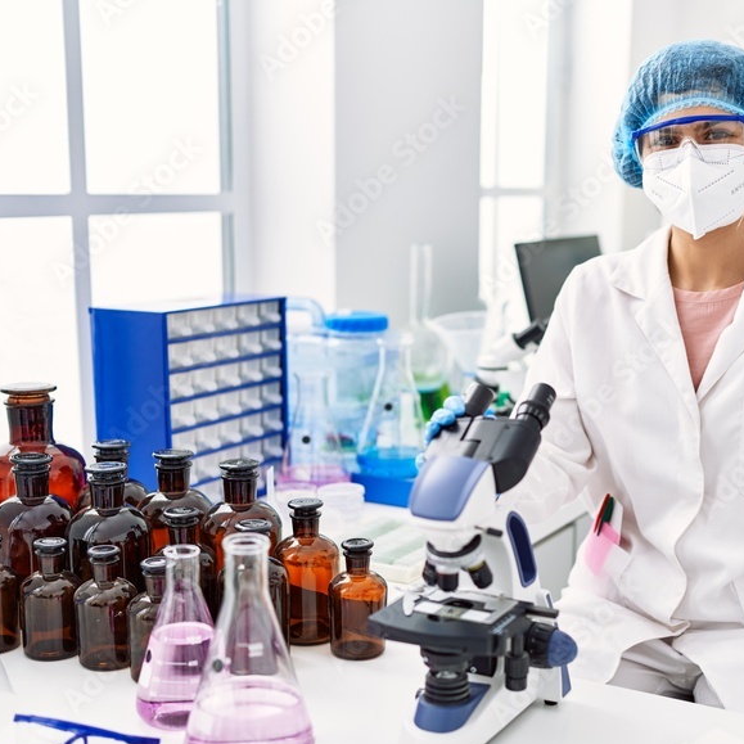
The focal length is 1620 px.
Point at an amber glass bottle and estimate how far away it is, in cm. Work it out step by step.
Location: (309, 572)
Edge pixels: (306, 497), (311, 645)
Size in the image = √((311 − 306)² + (645 − 497)²) = 148 px
True size ≈ 16.0 cm
Depth = focal length × true size / size in the image = 1620 × 16.0 / 148 = 175.1 cm
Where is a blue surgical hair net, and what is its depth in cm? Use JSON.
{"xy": [697, 89], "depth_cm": 191.8}
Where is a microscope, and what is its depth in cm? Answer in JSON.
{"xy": [477, 587], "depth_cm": 157.9}
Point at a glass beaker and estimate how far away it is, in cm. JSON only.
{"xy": [247, 682], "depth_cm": 150.3}
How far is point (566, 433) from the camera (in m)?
2.038
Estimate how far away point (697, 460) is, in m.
1.968
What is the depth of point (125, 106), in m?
2.330
